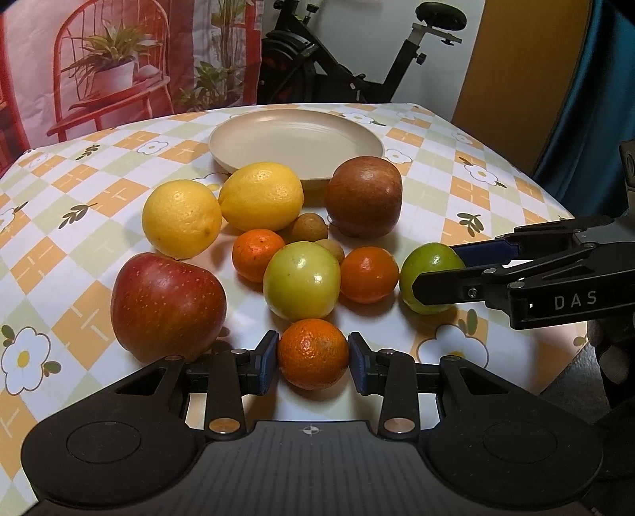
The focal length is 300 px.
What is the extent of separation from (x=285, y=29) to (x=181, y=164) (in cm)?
121.9

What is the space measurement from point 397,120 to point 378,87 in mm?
769

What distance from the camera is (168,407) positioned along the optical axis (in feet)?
0.215

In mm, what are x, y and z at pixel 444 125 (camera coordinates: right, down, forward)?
(269, -291, 510)

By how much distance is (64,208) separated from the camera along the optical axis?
0.773 feet

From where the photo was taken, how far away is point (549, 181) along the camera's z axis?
0.686 metres

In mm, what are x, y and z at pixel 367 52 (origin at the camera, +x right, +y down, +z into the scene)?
(276, -1073, 1175)

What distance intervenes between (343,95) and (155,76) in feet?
2.608

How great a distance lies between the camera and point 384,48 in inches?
44.20

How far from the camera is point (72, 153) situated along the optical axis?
12.67 inches

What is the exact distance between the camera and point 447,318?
197 millimetres

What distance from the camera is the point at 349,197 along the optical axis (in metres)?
0.211

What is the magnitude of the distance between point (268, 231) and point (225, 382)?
0.133 metres

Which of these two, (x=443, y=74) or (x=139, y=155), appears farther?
(x=443, y=74)

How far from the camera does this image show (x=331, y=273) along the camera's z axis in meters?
0.165

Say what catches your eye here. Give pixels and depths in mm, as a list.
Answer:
- bench [79, 245]: 205 mm
- small orange [312, 353]: 133 mm

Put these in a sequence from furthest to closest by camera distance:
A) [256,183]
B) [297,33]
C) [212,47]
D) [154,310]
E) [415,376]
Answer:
[297,33] > [212,47] > [256,183] > [154,310] > [415,376]

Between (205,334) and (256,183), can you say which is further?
(256,183)
